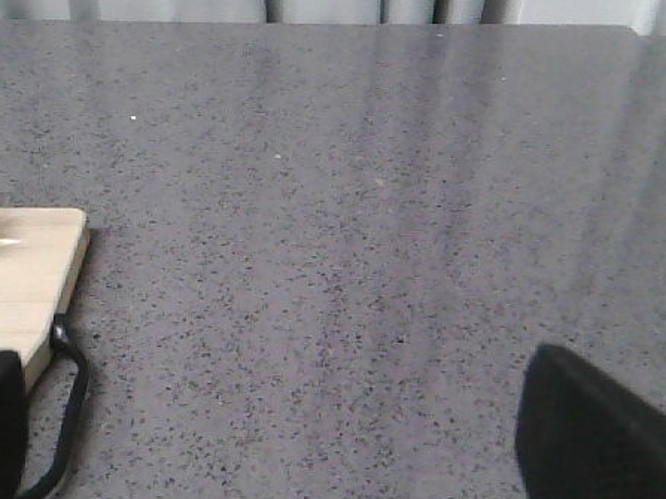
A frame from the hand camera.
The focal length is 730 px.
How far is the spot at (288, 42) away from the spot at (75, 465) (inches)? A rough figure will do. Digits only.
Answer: 18
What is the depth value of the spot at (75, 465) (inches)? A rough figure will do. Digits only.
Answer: 12
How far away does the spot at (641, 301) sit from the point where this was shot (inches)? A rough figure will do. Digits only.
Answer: 16
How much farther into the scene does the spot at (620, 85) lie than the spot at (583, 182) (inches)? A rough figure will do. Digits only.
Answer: 5
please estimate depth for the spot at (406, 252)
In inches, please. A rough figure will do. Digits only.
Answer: 16
